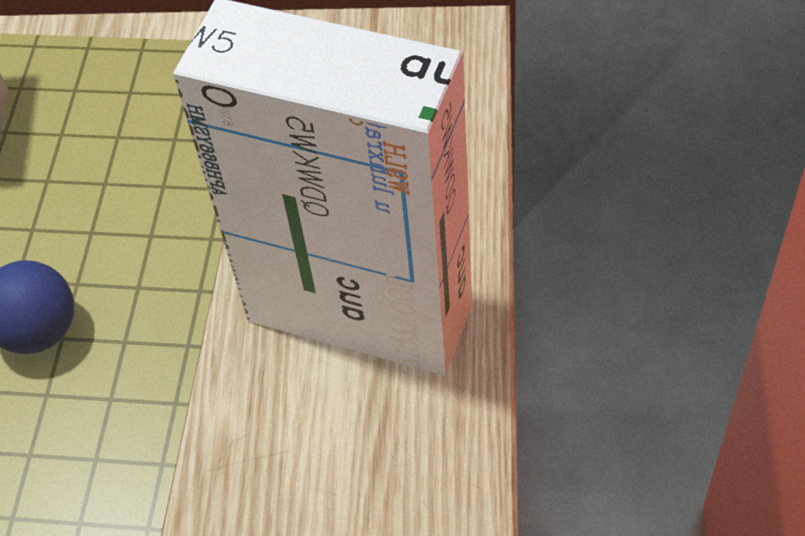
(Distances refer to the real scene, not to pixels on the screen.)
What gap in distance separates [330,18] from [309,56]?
23.8cm

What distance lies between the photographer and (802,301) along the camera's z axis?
2.683ft

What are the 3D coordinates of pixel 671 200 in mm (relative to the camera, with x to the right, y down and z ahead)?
(276, -69, 1404)

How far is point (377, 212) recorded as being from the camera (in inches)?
19.12

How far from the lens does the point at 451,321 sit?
1.817ft

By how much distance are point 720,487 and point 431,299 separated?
67.0 cm

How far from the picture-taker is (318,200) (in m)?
0.493

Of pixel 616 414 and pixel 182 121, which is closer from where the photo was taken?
pixel 182 121

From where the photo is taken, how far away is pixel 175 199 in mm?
631

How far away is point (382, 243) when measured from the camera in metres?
0.502

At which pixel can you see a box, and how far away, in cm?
(335,178), 47.7 cm

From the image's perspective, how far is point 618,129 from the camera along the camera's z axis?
1459 millimetres

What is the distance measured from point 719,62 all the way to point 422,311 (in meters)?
1.056

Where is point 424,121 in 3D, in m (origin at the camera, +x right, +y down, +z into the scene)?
(0.007, -0.047, 0.439)

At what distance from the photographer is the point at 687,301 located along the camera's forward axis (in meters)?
1.336

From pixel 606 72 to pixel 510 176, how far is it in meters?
0.909

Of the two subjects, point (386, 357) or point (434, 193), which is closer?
point (434, 193)

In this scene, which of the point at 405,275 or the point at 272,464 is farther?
the point at 272,464
